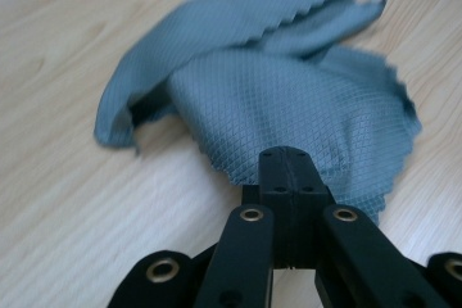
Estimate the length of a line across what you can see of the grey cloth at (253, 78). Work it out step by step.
True size ~ 18.0 cm
Endpoints: (134, 47), (417, 121)
Size in the image = sqrt((417 - 134)**2 + (121 - 47)**2) = 293 px
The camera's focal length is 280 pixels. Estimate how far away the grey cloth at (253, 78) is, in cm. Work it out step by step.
Depth = focal length * true size / size in the image = 280 * 18.0 / 293 = 17.2 cm
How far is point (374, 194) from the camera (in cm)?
13.2
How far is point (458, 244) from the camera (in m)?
0.14
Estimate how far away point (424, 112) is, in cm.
17.7
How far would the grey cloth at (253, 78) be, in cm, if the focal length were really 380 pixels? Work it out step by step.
Depth = focal length * true size / size in the image = 380 * 18.0 / 293 = 23.3 cm
